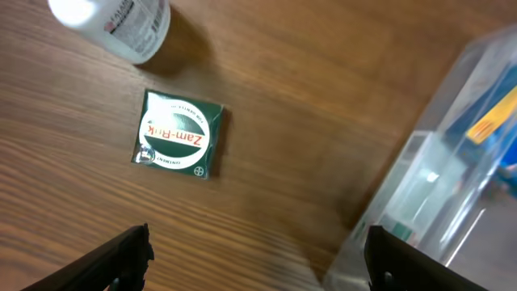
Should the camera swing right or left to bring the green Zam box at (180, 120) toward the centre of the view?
Left.

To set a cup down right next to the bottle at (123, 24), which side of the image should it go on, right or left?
Left.

